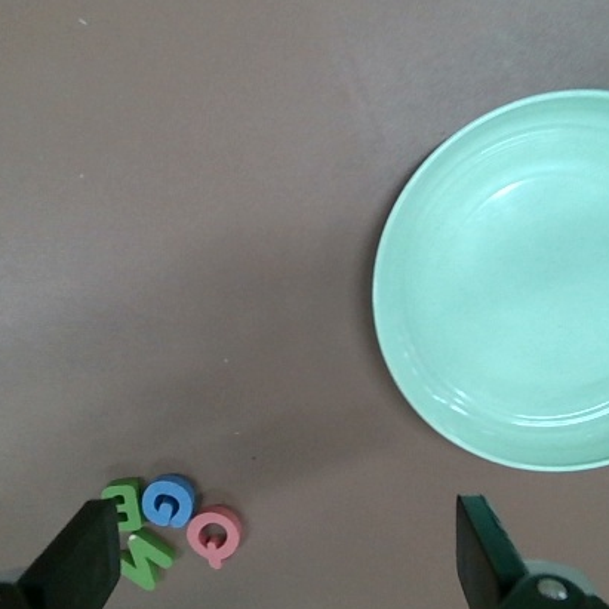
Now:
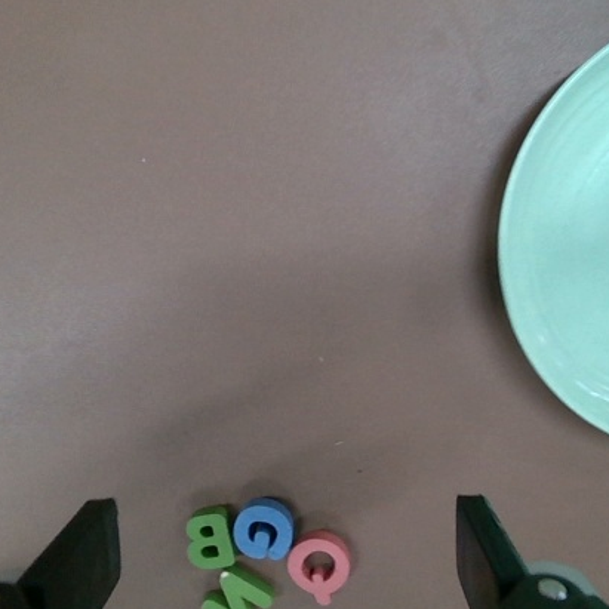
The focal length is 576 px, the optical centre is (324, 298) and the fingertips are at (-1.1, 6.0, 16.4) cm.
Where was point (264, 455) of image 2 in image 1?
[172, 438]
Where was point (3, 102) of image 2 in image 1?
out of view
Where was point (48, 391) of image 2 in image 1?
out of view
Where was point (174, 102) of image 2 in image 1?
[111, 128]
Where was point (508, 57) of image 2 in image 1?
[402, 116]
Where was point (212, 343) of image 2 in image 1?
[133, 338]
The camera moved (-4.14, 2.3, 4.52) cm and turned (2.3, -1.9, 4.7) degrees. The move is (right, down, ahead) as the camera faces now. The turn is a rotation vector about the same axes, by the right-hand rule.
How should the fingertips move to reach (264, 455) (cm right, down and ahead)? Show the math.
Match in image 1: (172, 438)
Lens distortion: small
Corrected for the turn = (172, 438) rotated by (-2.3, 1.9, -4.7) degrees = (204, 473)
Shift in x = 204 − 264 = -60 px
Pixels from centre = 204 − 324 = -120 px
Depth = (focal length × move right − pixels from centre × move ahead) ÷ shift = (576 × (-4.14) − (-120) × 4.52) ÷ (-60) = (-2384.64 − (-542.4)) ÷ (-60) = -1842.24 ÷ (-60) = 30.7 cm
Right of the camera = (x − centre x) × depth ÷ focal length = (264 − 324) × 30.7 ÷ 576 = -3.2 cm
Down from the camera = (y − centre y) × depth ÷ focal length = (455 − 298) × 30.7 ÷ 576 = 8.4 cm
Offset = (right, down, depth) − fingertips = (-3.2, 8.4, 30.7) − (-1.1, 6.0, 16.4) = (-2.1, 2.4, 14.3) cm
If I closed now, would that point be between the fingertips? no
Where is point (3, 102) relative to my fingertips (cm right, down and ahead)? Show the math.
Match in image 1: out of view, so can't triangulate
Depth by eye ≈ 28.4 cm
Right of the camera ≈ -16.0 cm
Down from the camera ≈ -9.8 cm
Offset = (right, down, depth) − fingertips = (-16.0, -9.8, 28.4) − (-1.1, 6.0, 16.4) = (-14.9, -15.8, 12.0) cm
If I closed now, would that point be between the fingertips? no
